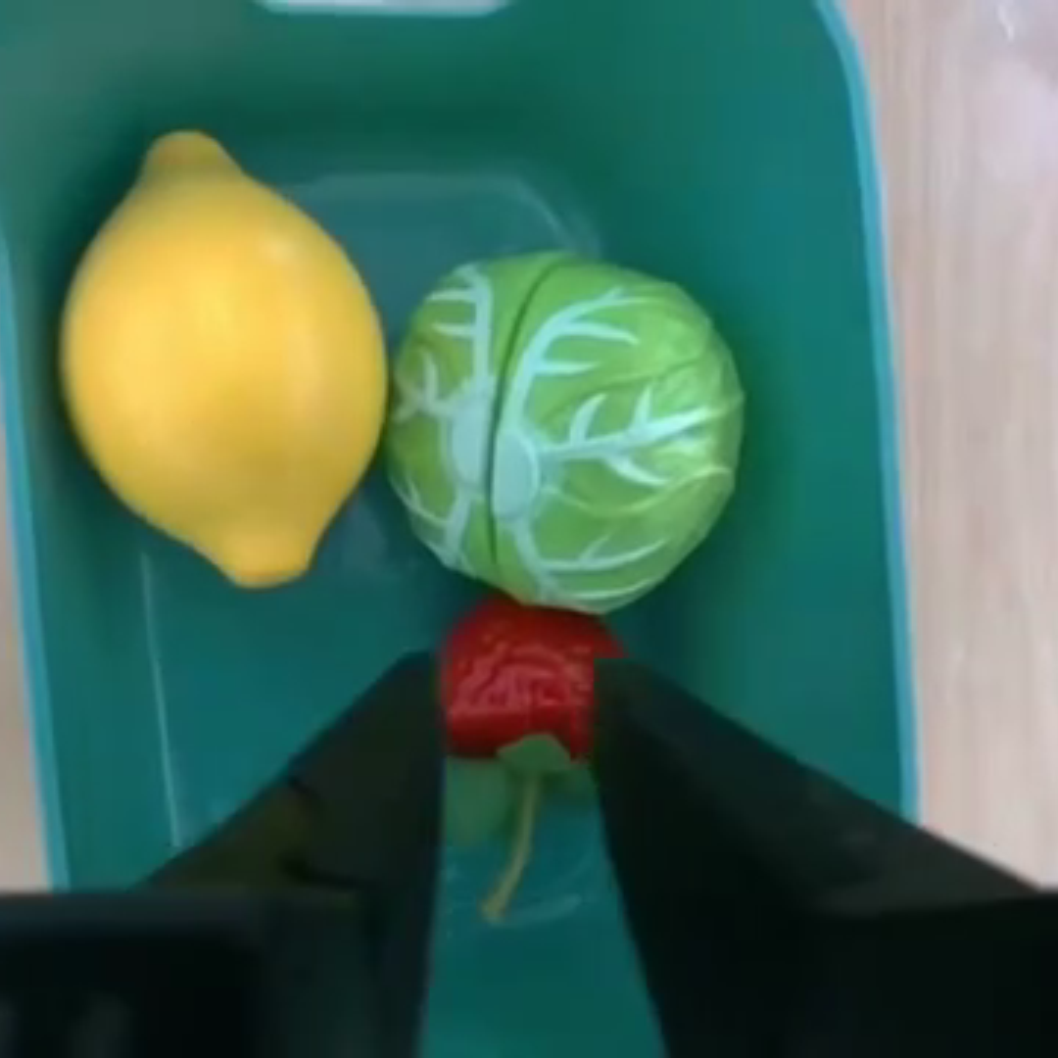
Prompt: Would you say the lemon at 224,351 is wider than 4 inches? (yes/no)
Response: no

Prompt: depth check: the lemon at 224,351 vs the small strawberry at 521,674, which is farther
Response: the small strawberry

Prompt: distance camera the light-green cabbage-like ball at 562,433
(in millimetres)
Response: about 116 millimetres

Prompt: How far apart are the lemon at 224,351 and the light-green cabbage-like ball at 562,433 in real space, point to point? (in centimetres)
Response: about 4.1 centimetres

